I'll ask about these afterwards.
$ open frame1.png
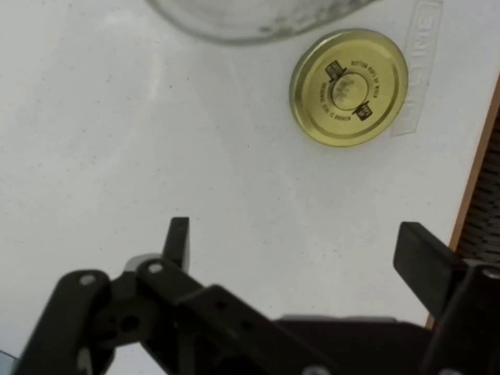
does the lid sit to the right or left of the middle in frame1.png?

right

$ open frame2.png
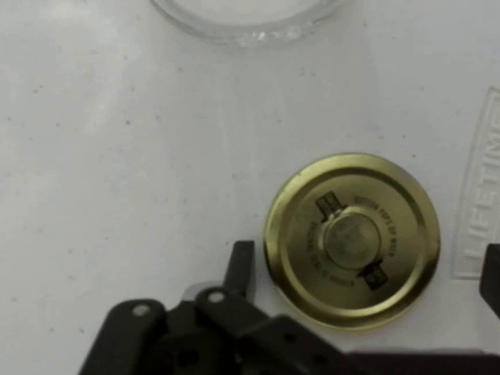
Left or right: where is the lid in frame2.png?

right

